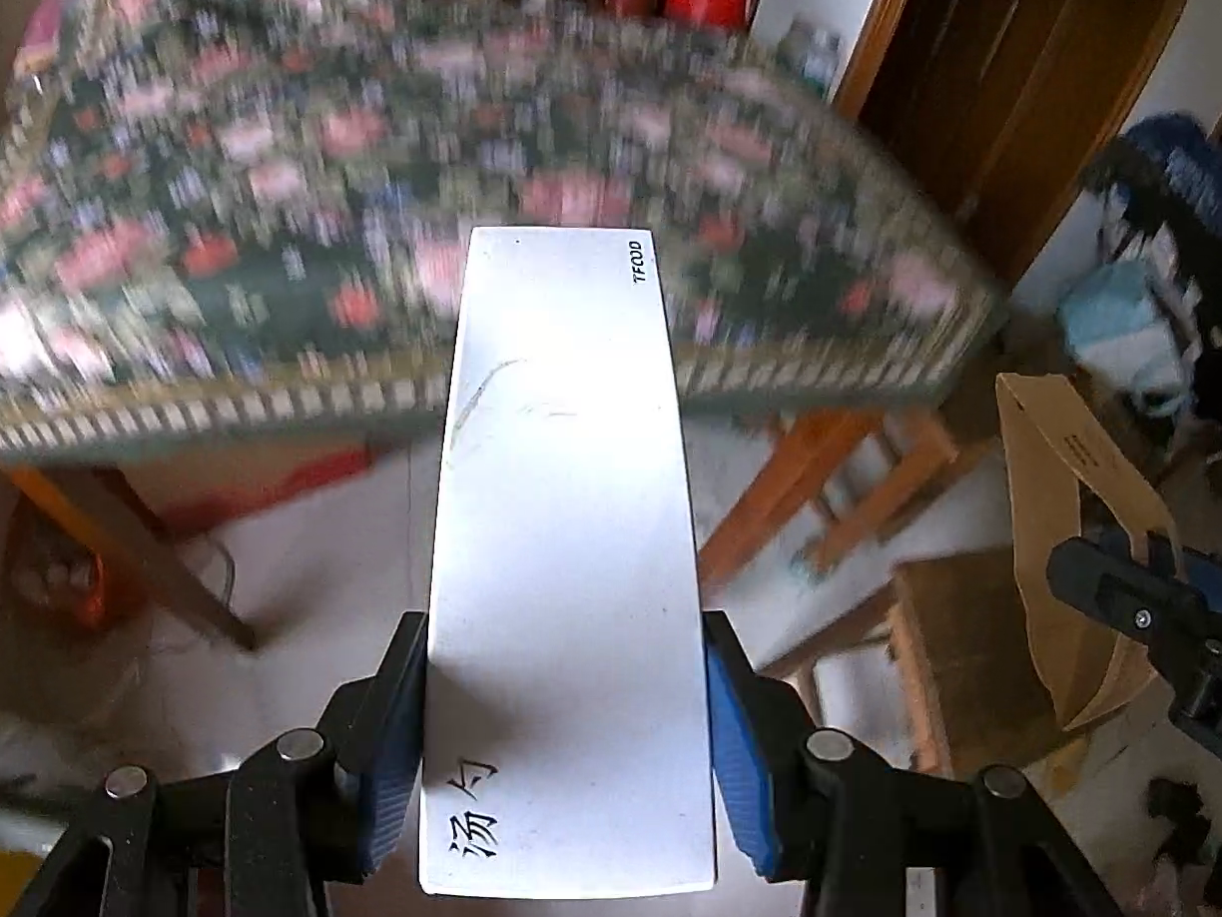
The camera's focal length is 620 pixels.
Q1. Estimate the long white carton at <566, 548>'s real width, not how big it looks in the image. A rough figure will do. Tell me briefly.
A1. Measured across, the long white carton at <566, 548> comes to 5cm.

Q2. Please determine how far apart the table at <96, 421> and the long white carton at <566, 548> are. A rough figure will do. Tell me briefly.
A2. From the table at <96, 421> to the long white carton at <566, 548> it is 33cm.

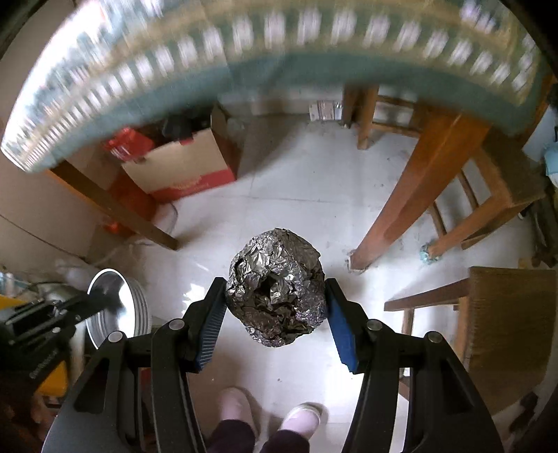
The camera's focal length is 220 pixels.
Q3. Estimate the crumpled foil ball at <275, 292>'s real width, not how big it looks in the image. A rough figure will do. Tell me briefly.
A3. Measured across, the crumpled foil ball at <275, 292> comes to 5cm.

